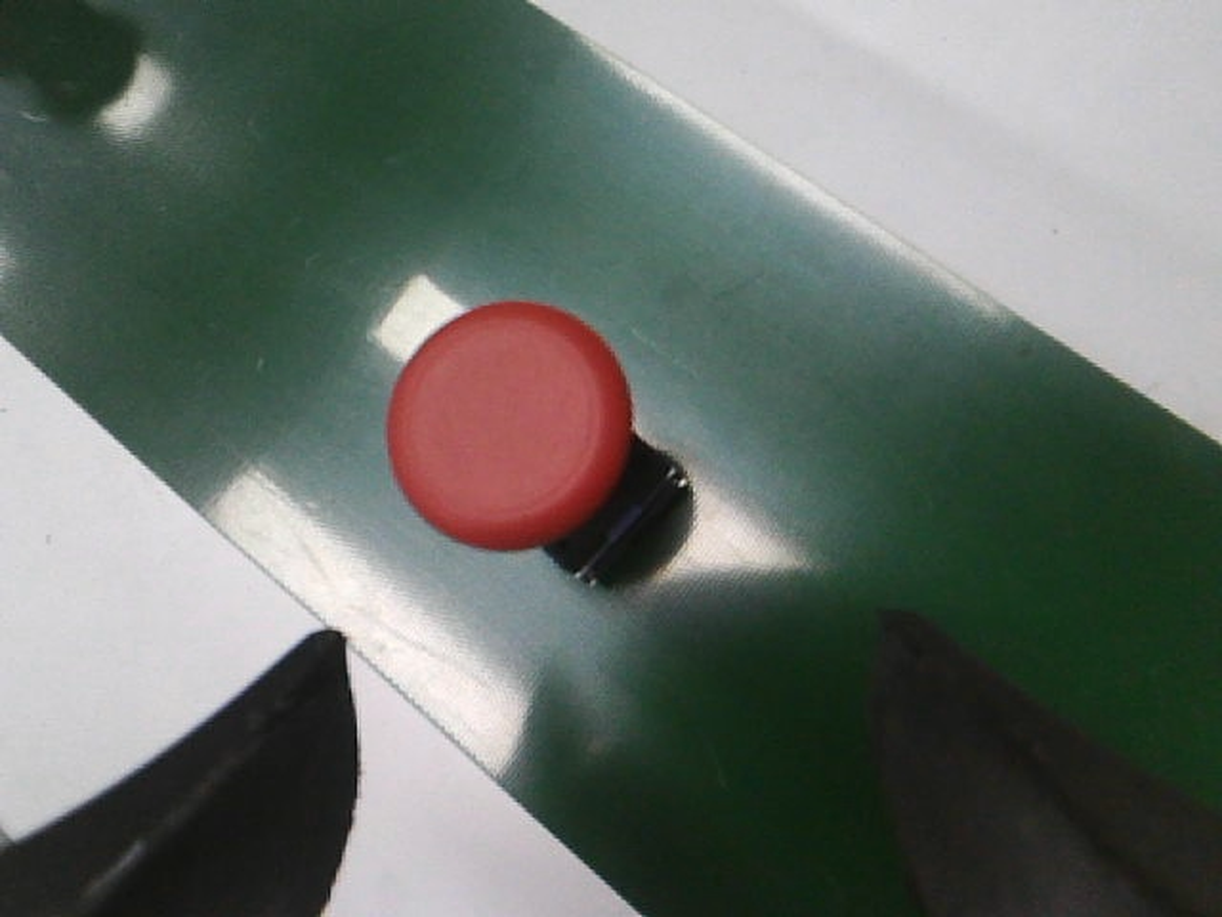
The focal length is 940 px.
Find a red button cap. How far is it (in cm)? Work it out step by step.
Position in the image: (510, 405)
Edge pixels: (423, 515), (600, 338)
Size in pixels = √((600 − 423)² + (515 − 338)²) = 250 px
True size ≈ 3.3 cm
Distance from the camera = focal length × true size ÷ size in pixels = 940 × 3.3 ÷ 250 = 12.4 cm
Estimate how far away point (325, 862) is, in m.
0.102
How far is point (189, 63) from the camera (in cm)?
24.8
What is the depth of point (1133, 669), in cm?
18.8
